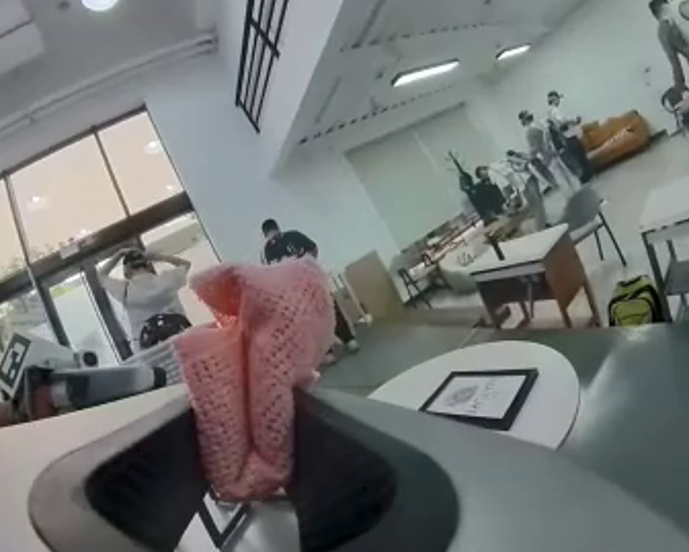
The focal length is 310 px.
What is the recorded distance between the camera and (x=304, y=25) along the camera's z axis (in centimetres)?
200.7

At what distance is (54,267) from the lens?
2945 millimetres

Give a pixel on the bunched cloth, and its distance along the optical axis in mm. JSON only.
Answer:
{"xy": [253, 372], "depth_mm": 91}

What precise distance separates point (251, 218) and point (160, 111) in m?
2.105

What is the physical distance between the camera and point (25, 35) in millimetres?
1696

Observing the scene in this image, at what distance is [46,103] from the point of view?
8.155 feet

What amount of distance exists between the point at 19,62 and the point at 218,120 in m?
2.917

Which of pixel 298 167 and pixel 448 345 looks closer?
pixel 448 345

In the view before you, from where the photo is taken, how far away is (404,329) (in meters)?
3.333

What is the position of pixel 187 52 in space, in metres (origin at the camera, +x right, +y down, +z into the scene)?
(-2.173, -3.375, 3.520)

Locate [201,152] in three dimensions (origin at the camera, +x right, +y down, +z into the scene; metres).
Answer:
(-1.885, -1.679, 3.707)

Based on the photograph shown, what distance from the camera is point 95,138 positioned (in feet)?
10.611

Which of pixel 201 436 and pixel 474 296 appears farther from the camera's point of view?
pixel 474 296

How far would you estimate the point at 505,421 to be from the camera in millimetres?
522

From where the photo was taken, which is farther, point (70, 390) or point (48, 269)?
point (48, 269)

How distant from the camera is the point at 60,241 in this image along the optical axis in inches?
117.81

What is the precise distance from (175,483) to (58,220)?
479.2 centimetres

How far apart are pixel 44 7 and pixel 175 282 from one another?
372.7cm
